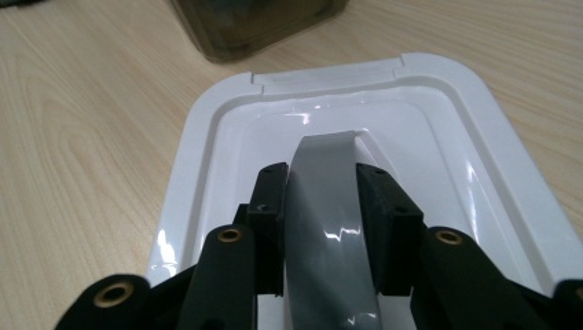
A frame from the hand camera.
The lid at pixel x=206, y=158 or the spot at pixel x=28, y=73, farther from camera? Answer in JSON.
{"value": "spot at pixel x=28, y=73"}
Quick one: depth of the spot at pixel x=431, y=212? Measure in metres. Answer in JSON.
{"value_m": 0.138}
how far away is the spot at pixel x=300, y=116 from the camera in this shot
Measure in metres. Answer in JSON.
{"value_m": 0.176}
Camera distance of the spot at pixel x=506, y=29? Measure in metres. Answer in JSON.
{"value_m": 0.199}
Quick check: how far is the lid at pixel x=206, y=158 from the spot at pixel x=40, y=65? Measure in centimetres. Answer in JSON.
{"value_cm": 19.9}
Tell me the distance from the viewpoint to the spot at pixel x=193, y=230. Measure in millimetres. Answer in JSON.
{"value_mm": 138}
